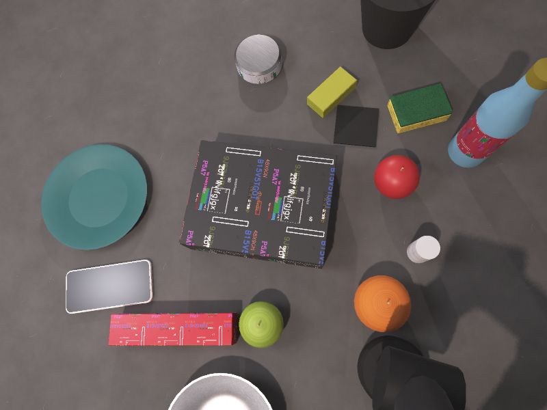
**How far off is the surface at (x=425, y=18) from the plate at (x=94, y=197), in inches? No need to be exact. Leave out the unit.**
27

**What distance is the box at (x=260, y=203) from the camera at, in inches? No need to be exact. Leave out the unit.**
23

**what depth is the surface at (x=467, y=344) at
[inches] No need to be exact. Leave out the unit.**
23

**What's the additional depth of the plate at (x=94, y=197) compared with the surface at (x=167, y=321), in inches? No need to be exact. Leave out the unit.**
4

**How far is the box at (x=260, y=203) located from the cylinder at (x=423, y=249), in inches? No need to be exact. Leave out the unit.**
10

